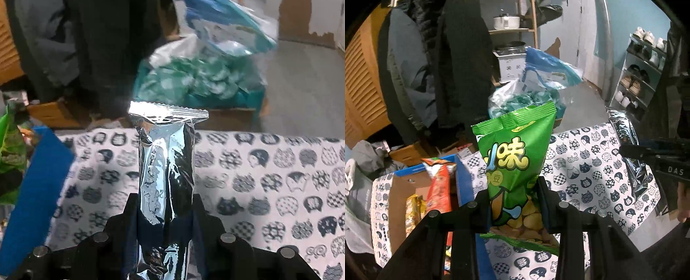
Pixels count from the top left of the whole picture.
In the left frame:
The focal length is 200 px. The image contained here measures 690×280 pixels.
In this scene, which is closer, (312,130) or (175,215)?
(175,215)

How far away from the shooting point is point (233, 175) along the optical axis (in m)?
0.348

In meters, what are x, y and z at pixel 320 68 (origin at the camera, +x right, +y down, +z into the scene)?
(1.014, -0.505, 1.041)

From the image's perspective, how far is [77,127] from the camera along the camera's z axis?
998mm

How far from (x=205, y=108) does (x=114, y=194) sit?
1.044 ft

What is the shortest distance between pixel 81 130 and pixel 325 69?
160.1 centimetres

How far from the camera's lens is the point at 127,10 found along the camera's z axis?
39.4 centimetres

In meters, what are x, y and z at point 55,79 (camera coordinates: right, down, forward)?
(-0.419, -0.227, 0.614)

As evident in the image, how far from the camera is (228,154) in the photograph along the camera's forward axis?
36.2cm

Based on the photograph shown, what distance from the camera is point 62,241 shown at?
0.297 m

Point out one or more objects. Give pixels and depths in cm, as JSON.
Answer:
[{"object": "bench", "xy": [286, 174], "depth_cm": 32.0}, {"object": "silver packet", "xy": [164, 186], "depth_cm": 10.2}]

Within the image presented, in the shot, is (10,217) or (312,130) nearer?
(10,217)

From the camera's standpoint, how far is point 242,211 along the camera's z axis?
311 millimetres

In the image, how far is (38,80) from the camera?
0.621 metres

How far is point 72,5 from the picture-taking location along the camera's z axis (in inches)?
17.47

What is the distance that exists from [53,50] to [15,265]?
24.52 inches

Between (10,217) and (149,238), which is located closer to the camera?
(149,238)

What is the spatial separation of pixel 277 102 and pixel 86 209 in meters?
0.981
